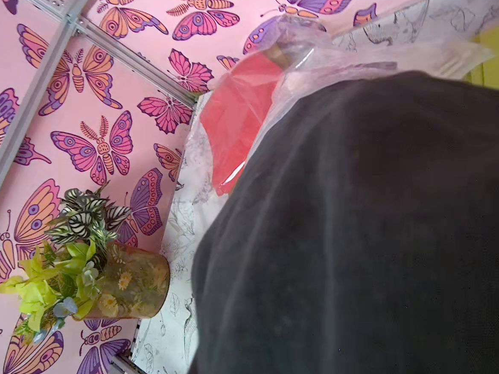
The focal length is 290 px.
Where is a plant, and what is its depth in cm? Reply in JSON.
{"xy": [59, 291], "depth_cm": 56.4}
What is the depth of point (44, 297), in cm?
54.2
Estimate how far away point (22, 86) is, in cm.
65.8
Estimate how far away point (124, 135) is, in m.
0.820
